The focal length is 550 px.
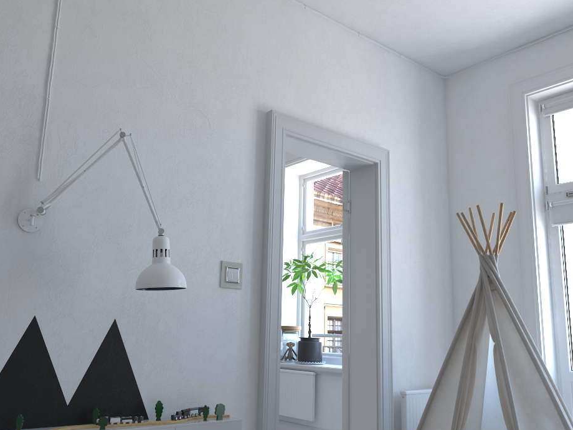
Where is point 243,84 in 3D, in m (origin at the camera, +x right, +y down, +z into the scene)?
(-0.23, -0.69, 2.92)

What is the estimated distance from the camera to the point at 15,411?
1.99 metres

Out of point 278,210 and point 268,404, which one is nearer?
point 268,404

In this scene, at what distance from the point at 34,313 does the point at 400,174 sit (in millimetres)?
2419

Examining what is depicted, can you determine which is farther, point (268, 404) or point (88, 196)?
point (268, 404)

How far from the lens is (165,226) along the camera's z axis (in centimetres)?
250

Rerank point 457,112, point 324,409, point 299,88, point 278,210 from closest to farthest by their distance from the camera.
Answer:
point 278,210, point 299,88, point 457,112, point 324,409

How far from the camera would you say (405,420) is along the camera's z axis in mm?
3205

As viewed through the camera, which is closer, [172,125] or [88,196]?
[88,196]

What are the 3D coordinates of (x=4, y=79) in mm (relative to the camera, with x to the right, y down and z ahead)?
(-1104, -529, 2147)

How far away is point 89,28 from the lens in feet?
7.90

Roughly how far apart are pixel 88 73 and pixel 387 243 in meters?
1.96

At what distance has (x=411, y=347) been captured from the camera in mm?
3481

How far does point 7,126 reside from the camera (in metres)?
2.13

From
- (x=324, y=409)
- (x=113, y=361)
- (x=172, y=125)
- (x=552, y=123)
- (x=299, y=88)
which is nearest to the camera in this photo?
(x=113, y=361)

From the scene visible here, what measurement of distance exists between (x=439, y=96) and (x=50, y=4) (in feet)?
9.10

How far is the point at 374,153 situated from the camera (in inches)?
136

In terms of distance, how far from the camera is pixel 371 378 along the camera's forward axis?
10.6 feet

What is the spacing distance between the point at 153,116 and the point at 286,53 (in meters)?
0.99

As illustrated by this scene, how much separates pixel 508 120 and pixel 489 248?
122 cm

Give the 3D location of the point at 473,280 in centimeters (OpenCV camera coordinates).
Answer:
(126, 44, 373)

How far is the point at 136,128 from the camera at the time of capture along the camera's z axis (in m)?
2.48

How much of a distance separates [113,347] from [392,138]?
7.42ft
